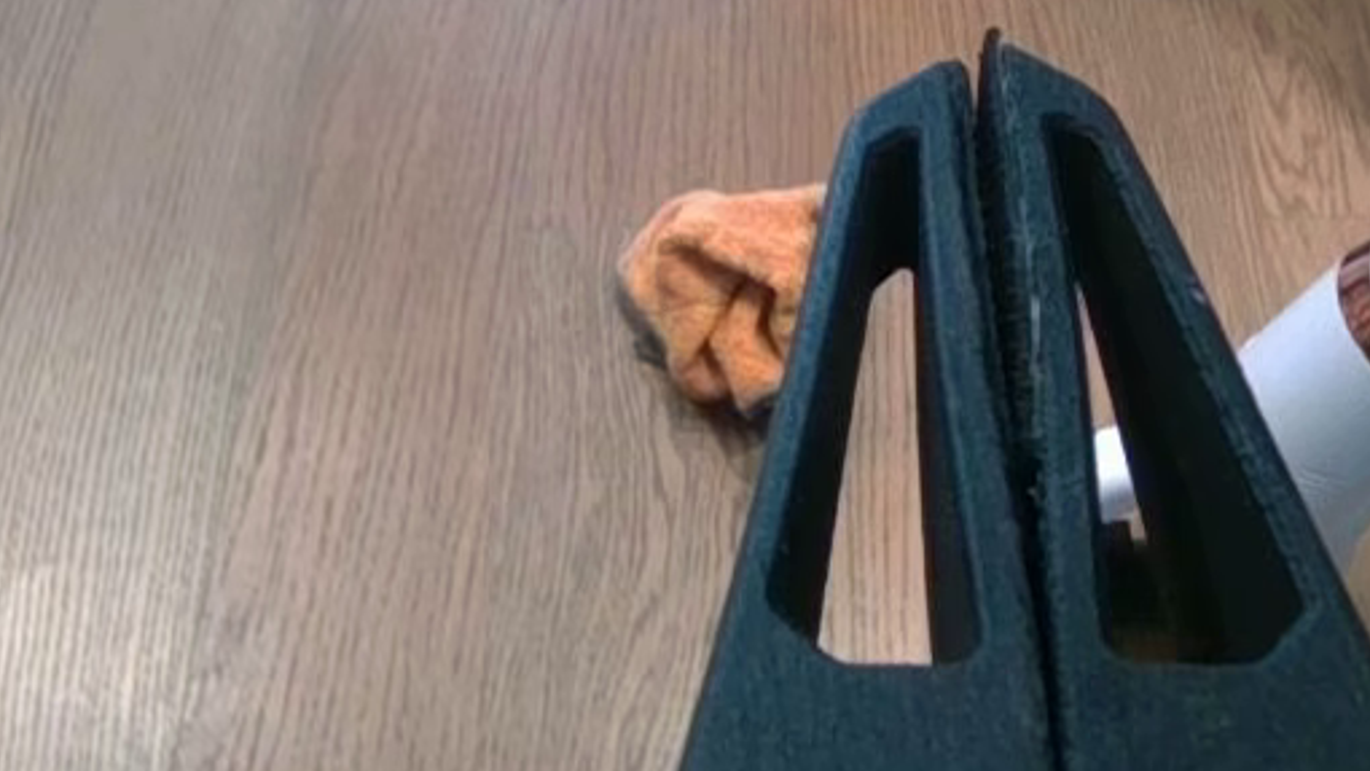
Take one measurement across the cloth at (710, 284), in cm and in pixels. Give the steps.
True size ~ 9.9 cm
Edges: (683, 397), (733, 190)
Size in the image = sqrt((733 - 683)**2 + (397 - 190)**2) = 213 px
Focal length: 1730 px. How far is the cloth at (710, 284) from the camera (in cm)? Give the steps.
Distance = focal length * true size / size in the image = 1730 * 9.9 / 213 = 80.4 cm
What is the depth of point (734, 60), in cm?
96.3
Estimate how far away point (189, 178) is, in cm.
90.2
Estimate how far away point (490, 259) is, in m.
0.875
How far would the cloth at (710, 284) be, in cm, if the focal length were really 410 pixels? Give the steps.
Distance = focal length * true size / size in the image = 410 * 9.9 / 213 = 19.1 cm
